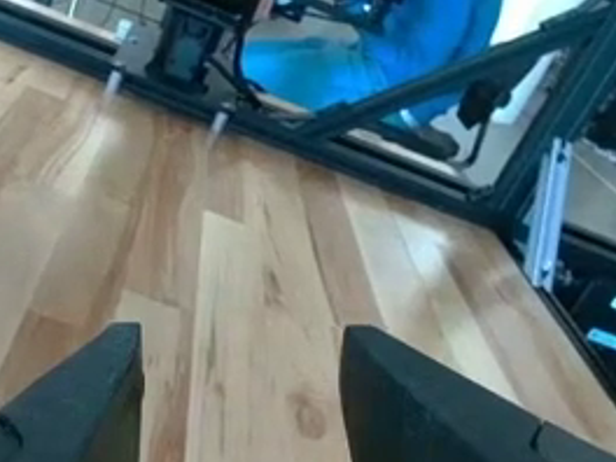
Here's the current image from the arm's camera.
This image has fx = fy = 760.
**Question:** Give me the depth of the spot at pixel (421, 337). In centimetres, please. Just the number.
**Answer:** 52.6

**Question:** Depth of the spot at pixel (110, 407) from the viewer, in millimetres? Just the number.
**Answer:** 76

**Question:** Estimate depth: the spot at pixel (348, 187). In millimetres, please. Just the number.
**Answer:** 735

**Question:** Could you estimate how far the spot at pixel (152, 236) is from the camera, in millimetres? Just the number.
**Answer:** 479

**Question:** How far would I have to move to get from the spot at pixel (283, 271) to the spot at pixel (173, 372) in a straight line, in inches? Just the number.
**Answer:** 6.5

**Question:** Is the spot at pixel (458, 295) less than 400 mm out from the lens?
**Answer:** Nope.

